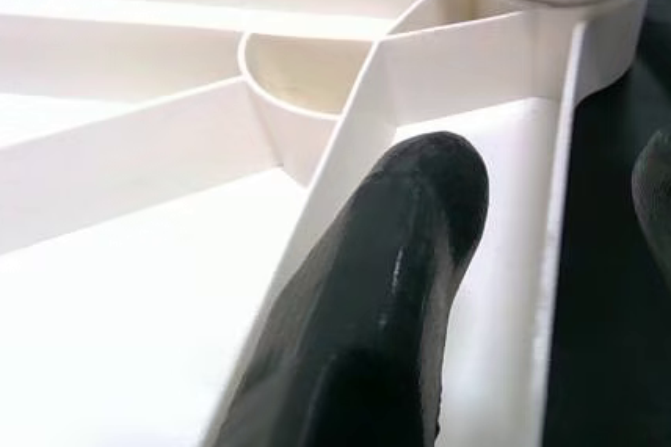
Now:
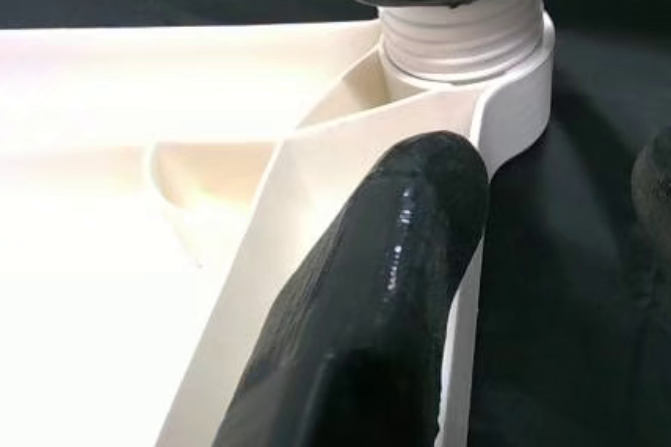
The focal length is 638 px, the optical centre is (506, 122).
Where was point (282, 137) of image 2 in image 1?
[378, 38]
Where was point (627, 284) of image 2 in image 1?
out of view
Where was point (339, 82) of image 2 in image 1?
out of view
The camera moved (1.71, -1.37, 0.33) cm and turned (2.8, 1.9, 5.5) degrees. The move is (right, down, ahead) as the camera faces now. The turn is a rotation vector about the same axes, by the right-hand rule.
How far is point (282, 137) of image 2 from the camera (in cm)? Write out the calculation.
Match in image 1: (378, 38)
Lens distortion: small
Corrected for the turn = (378, 38) rotated by (-2.8, -1.9, -5.5) degrees = (351, 83)
Shift in x = 351 − 282 = 69 px
Pixels from centre = 351 − 506 = -155 px
Depth = (focal length × move right − pixels from centre × move ahead) ÷ shift = (638 × 1.71 − (-155) × 0.33) ÷ 69 = (1090.98 − (-51.15)) ÷ 69 = 1142.13 ÷ 69 = 16.6 cm
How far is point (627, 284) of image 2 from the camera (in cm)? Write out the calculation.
Match in image 1: out of view, so can't triangulate
Estimated depth ≈ 16.5 cm
